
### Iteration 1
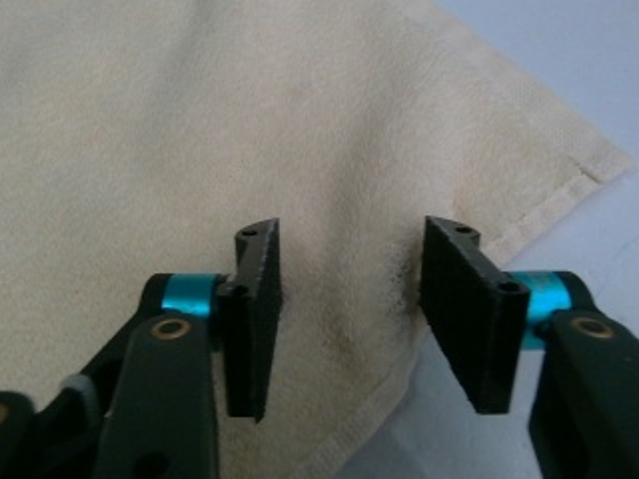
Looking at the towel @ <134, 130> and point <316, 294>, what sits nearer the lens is point <316, 294>.
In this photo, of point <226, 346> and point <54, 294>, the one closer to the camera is point <226, 346>.
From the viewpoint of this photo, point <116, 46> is 145 mm away.

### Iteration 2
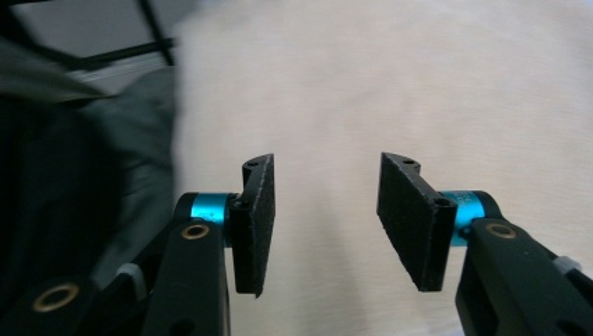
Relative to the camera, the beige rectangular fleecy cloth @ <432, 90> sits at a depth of 235 mm.
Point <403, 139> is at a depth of 214 mm.
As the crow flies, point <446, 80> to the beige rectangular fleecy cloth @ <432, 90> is 16 mm.
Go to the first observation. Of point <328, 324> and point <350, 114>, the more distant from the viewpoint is point <350, 114>.
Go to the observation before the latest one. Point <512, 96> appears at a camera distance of 135 mm.
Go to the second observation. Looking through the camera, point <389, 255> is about 173 mm away.
